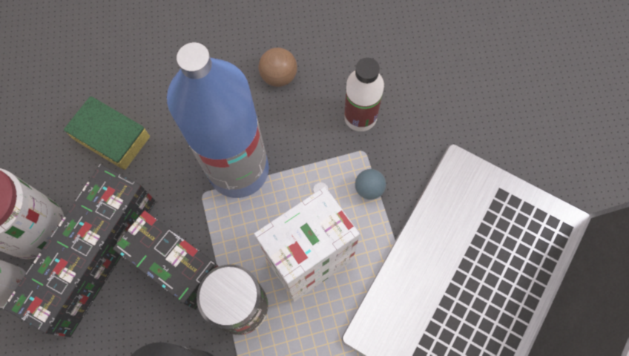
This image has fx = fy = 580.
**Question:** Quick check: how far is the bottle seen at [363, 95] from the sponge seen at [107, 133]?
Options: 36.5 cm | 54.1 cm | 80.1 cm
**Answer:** 36.5 cm

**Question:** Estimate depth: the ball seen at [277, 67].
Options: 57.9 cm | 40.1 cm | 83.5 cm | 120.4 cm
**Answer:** 83.5 cm

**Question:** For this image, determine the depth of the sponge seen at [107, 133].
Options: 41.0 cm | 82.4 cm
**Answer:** 82.4 cm

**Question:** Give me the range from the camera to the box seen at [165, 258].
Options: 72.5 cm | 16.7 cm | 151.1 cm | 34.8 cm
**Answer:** 72.5 cm

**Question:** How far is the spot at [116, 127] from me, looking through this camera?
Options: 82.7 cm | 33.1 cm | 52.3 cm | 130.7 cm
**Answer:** 82.7 cm

